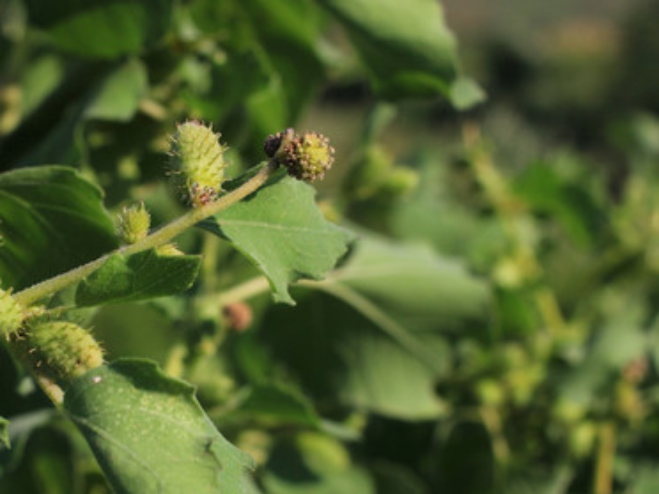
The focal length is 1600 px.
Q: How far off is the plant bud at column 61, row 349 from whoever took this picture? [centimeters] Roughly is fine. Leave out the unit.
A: 33
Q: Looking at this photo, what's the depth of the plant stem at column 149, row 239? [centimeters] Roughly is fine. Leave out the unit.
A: 33
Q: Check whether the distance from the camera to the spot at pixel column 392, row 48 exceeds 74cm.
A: Nope
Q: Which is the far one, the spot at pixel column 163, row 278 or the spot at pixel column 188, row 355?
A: spot at pixel column 188, row 355
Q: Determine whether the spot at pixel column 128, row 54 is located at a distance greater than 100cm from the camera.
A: Nope
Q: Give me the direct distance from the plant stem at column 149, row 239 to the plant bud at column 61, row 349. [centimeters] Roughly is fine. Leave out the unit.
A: 3
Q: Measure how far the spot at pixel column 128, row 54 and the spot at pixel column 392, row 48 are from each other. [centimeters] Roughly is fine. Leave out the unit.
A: 8
